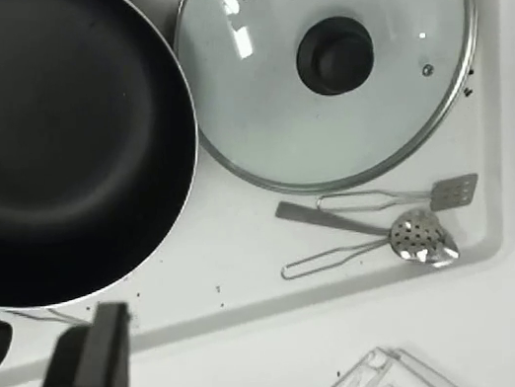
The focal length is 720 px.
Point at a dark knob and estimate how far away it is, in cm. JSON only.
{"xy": [337, 50], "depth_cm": 53.8}
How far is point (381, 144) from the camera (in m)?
0.63
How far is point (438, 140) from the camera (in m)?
0.65
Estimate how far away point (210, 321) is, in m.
0.70
